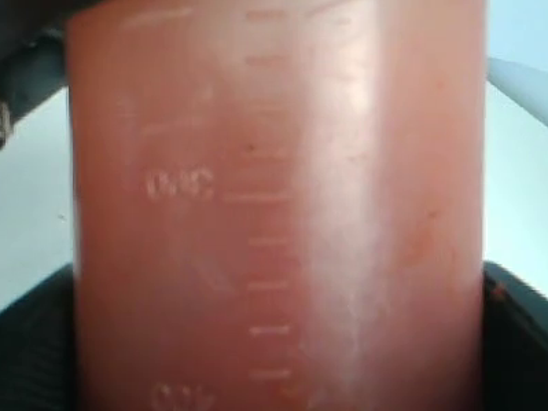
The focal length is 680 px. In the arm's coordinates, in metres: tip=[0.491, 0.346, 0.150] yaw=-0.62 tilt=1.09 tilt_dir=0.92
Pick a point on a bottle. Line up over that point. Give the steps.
Bottle: at (271, 210)
Where the gripper would land: (278, 346)
Gap right in the image: about -0.006 m
Gap up in the image: about -0.005 m, after correcting for the viewing angle (in raw pixels, the point is above the landing spot)
Image right, in the arm's axes = (cos(yaw), sin(yaw)) = (cos(-0.62), sin(-0.62)) = (0.814, -0.581)
Image up, in the arm's axes = (-sin(yaw), cos(yaw)) = (0.581, 0.814)
Move = gap right * image right + gap up * image up = -0.006 * (0.814, -0.581) + (-0.005) * (0.581, 0.814) = (-0.008, -0.001) m
New position = tip + move = (0.491, 0.346) + (-0.008, -0.001) = (0.483, 0.345) m
Length of the move = sqrt((-0.008)^2 + (-0.001)^2) = 0.008 m
Lined up before moving (within 0.02 m)? 0.008 < 0.02, so yes
